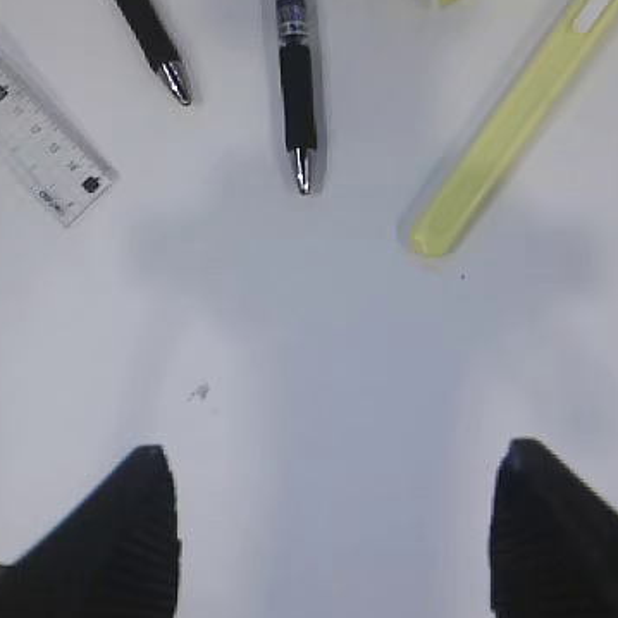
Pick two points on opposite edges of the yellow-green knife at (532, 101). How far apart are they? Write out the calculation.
True size ≈ 1.6 cm
Edge pixels: (511, 86), (549, 113)
Apparent size = √((549 − 511)² + (113 − 86)²) = 47 px
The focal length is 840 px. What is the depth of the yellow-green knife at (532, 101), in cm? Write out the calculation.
Depth = focal length × true size / apparent size = 840 × 1.6 / 47 = 28.6 cm
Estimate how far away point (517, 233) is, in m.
0.30
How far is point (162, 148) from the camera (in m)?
0.32
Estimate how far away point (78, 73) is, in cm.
33.1
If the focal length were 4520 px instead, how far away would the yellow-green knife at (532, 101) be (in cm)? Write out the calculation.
Depth = focal length × true size / apparent size = 4520 × 1.6 / 47 = 153.9 cm
